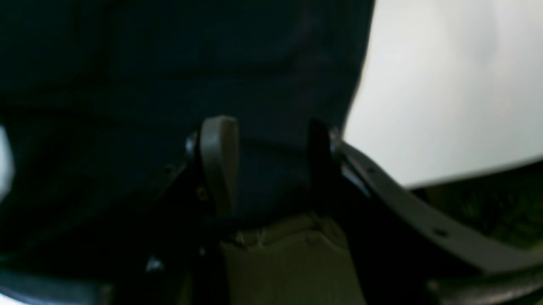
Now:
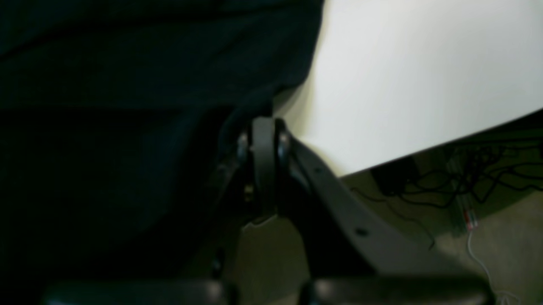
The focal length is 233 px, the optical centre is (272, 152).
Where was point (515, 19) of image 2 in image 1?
[514, 76]
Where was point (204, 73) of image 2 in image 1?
[270, 99]
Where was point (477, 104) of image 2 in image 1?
[481, 141]
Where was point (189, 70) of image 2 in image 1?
[260, 95]
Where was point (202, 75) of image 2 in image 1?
[269, 100]
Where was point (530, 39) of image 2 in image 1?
[528, 93]
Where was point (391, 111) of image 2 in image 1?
[410, 140]
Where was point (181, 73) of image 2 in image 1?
[254, 98]
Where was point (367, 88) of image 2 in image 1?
[392, 121]
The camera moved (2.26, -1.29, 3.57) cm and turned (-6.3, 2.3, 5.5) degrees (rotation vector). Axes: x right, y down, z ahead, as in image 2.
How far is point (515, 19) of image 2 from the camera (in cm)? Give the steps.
Match in image 1: (514, 76)
Lens distortion: too large to triangulate
Depth by eye ≈ 15.2 cm
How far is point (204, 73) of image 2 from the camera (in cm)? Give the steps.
Match in image 1: (270, 99)
Lens distortion: small
Without the rotation = (270, 99) rotated by (6.3, -2.3, -5.5) degrees = (254, 72)
Disparity in x = 254 - 204 = 50 px
Pixels from centre = 254 - 272 = -18 px
Depth = (focal length · move right - pixels from centre · move ahead) / disparity = (233 · 2.26 - (-18) · 3.57) / 50 = (526.58 - (-64.26)) / 50 = 590.84 / 50 = 11.8 cm
